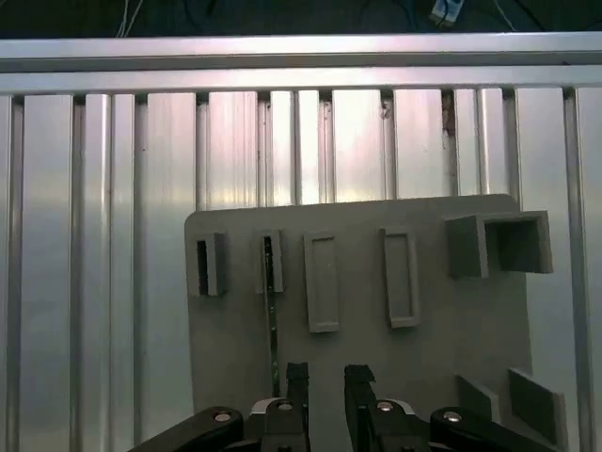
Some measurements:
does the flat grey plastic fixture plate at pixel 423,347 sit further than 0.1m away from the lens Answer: yes
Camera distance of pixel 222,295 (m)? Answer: I'd say 0.226m.
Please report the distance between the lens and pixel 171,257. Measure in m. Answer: I'd say 0.234m.
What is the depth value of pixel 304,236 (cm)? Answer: Depth: 21.8cm.
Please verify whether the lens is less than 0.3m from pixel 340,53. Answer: yes
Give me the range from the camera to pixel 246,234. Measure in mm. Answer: Around 227mm.
